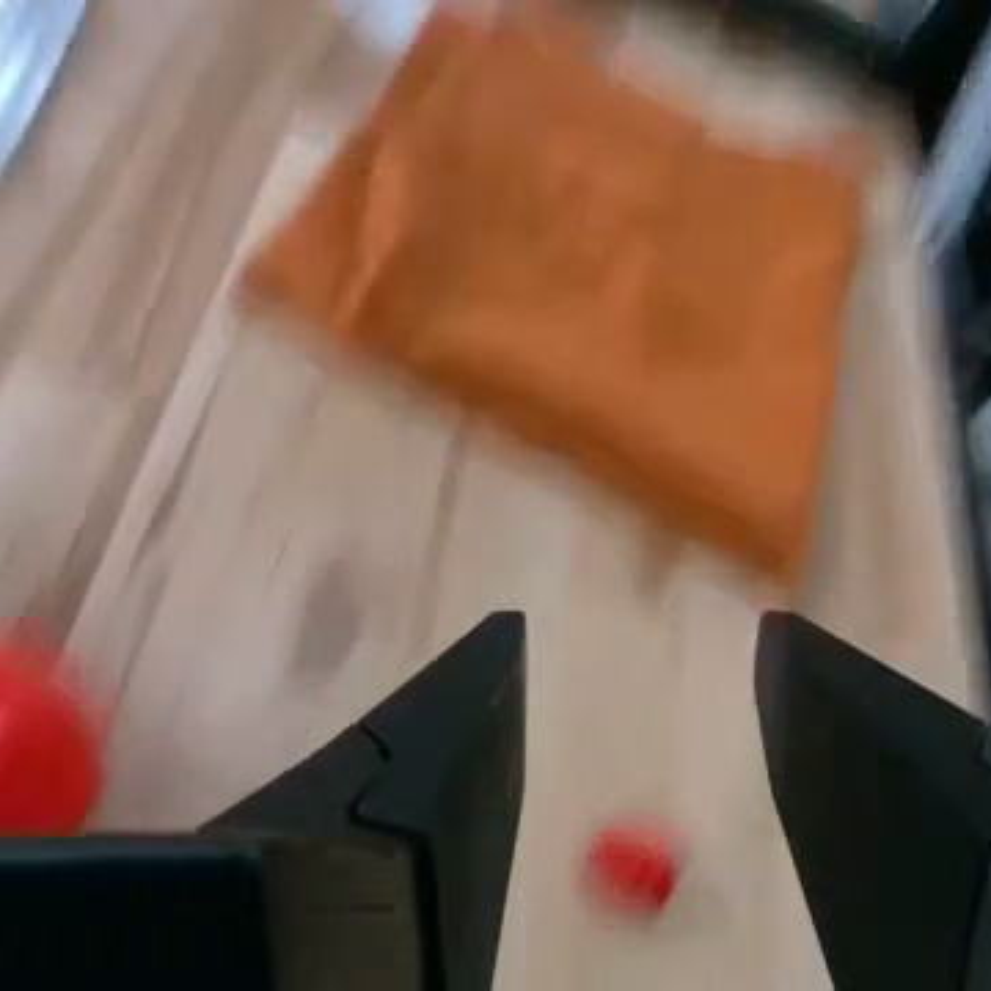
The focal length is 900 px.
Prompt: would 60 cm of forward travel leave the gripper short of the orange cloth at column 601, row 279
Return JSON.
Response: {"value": false}

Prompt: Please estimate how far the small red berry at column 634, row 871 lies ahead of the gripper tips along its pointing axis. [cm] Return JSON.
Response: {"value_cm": 10.5}

